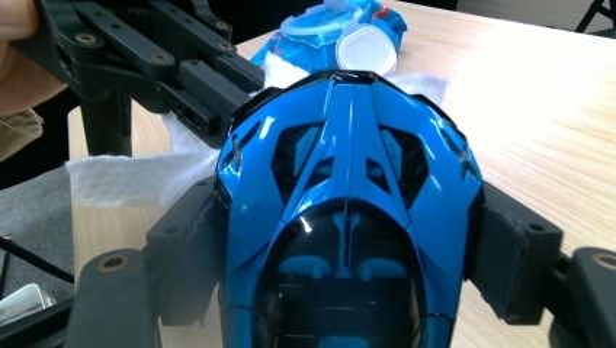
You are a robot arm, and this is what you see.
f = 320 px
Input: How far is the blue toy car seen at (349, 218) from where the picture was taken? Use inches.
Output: 2.7
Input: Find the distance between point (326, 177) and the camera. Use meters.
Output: 0.069
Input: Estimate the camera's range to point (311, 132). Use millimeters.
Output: 71
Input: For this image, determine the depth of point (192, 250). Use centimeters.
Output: 6.6
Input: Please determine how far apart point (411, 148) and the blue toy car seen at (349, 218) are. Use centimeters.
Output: 2.1
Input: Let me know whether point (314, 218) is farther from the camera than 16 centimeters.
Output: no
